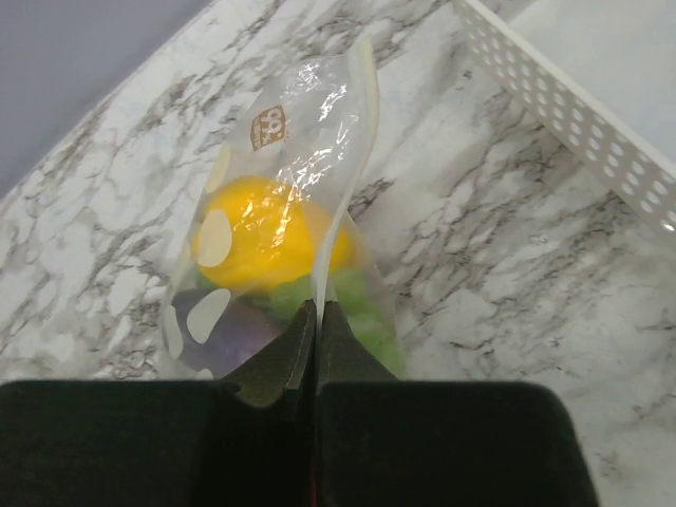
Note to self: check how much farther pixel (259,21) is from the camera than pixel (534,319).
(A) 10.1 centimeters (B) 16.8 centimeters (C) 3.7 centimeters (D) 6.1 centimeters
(B)

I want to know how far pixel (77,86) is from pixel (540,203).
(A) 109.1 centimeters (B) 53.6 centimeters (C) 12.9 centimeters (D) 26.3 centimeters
(B)

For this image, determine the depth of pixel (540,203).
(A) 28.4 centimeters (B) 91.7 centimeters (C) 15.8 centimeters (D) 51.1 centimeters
(A)

